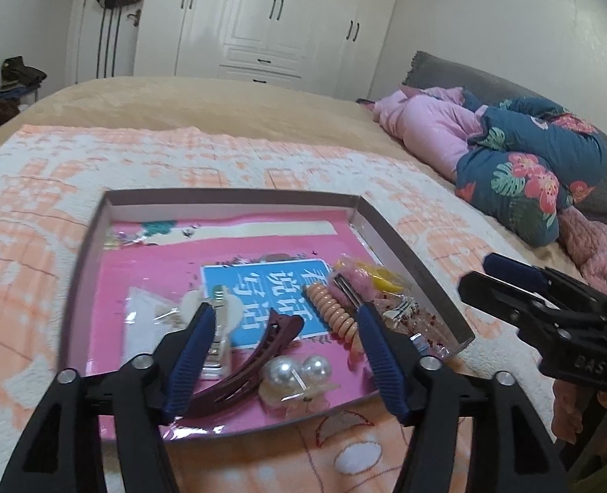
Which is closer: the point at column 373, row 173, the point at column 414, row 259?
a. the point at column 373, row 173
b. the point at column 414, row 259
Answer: b. the point at column 414, row 259
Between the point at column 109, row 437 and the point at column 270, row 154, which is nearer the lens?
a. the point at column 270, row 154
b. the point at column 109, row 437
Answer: b. the point at column 109, row 437
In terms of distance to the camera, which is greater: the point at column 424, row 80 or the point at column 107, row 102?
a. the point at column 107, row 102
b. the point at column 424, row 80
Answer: b. the point at column 424, row 80
